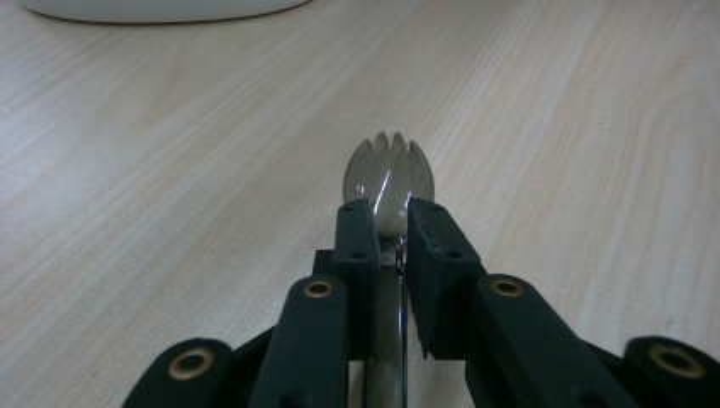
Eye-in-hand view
**what is distance between point <355, 135> and point <566, 259>
I need it in inches. A rough figure will do. Reply in plain English.**
roughly 3 in

**I need to know: is point <566, 259> nearer the camera than point <437, 67> is?**
Yes

**Who is nearer to the camera, point <355, 135> or point <104, 38>? Reply in plain English.**
Point <355, 135> sits closer.

**Distance from point <211, 65> to point <437, 67>? I need it in inches. A rough figure will do. Reply in plain English.**
Around 4 in.

**Point <211, 65> is how far from the camera? I need it in inches. A rough figure will do. Reply in plain English.**
Around 6 in.

**What distance separates point <381, 113> from the camera? I need it in inches. A rough figure will do. Reply in plain English.**
It's roughly 6 in from the lens.

